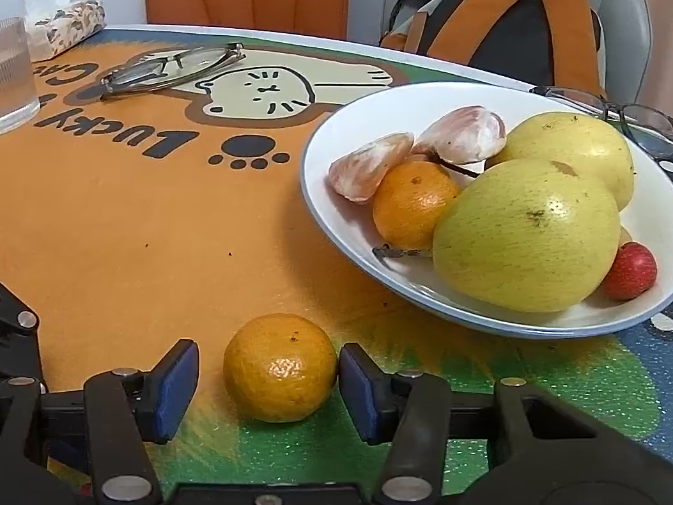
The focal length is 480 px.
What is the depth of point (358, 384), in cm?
11.5
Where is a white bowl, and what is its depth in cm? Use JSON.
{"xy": [664, 199], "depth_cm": 18.2}
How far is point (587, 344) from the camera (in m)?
0.170
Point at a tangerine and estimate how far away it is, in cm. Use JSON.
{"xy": [280, 368], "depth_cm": 14.7}
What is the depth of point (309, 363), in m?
0.148
